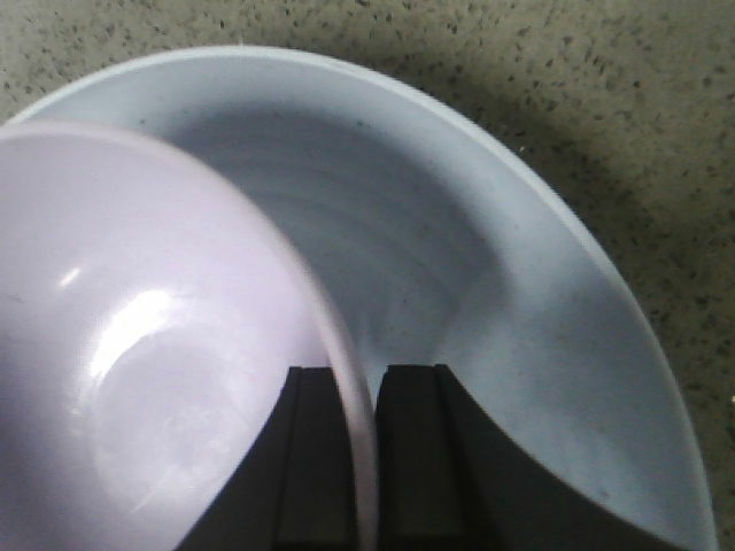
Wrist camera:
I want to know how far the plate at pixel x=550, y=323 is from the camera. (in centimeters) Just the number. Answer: 13.5
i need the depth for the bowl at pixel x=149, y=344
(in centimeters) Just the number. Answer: 15.5
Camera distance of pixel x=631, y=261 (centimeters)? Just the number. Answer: 14.5
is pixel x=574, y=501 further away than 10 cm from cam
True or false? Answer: False.
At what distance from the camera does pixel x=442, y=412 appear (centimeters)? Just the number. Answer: 9.8
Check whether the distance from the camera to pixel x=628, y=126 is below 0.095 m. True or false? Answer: False.
